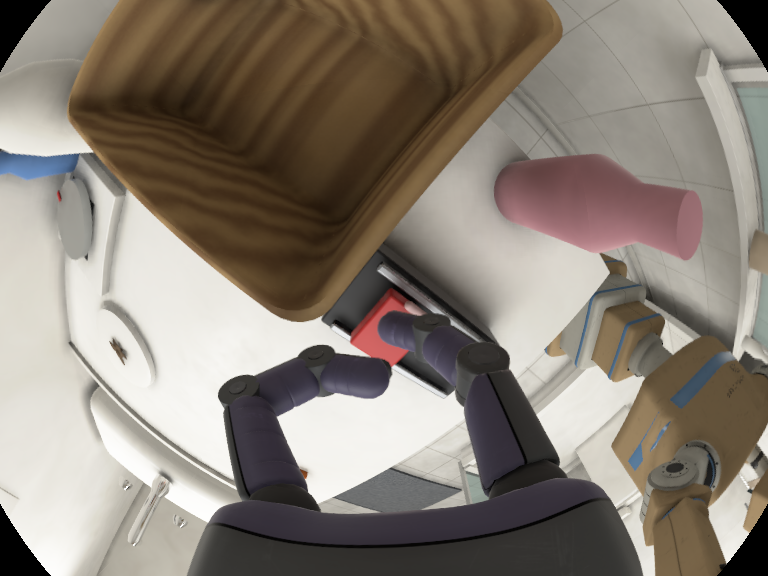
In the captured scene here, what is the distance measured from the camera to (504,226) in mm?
210

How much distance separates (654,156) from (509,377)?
42.56 inches

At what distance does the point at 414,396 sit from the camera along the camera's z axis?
28.0 cm

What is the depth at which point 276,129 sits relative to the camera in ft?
0.574

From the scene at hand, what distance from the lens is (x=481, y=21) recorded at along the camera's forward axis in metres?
0.079

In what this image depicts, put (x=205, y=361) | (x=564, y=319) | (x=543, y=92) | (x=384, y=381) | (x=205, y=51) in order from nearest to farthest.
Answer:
(x=384, y=381) < (x=205, y=51) < (x=564, y=319) < (x=205, y=361) < (x=543, y=92)

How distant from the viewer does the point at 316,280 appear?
0.116 m

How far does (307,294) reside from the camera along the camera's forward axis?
0.106 meters

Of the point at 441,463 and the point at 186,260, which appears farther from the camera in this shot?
the point at 441,463

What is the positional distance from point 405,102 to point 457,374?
0.624 feet

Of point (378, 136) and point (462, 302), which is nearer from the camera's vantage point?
point (378, 136)

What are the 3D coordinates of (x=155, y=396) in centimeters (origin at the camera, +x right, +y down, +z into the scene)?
(-39.3, 18.7, 31.0)

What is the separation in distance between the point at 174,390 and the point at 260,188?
1.172ft

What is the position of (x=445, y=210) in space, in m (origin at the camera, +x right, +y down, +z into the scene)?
(0.050, -0.063, 0.207)

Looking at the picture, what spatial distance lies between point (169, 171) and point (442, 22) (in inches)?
6.82

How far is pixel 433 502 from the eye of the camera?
201.4 centimetres

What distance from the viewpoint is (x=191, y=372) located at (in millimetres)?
280

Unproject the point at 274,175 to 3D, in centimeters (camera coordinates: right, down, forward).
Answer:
(-8.7, -8.9, 18.5)

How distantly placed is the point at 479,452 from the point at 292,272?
0.338ft

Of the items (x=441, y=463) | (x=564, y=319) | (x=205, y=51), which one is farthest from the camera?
(x=441, y=463)

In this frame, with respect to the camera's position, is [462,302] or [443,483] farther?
[443,483]

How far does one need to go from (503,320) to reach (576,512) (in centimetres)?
23.8

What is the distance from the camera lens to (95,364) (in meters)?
0.302
